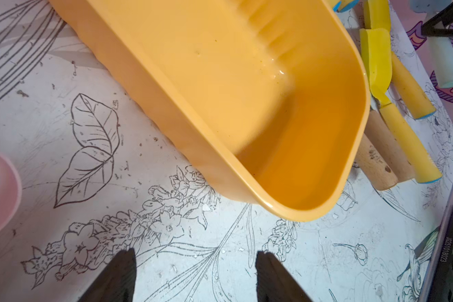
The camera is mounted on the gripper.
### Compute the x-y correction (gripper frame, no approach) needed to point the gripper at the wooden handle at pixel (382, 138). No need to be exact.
right by 21 cm, down by 3 cm

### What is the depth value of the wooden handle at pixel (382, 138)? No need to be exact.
26 cm

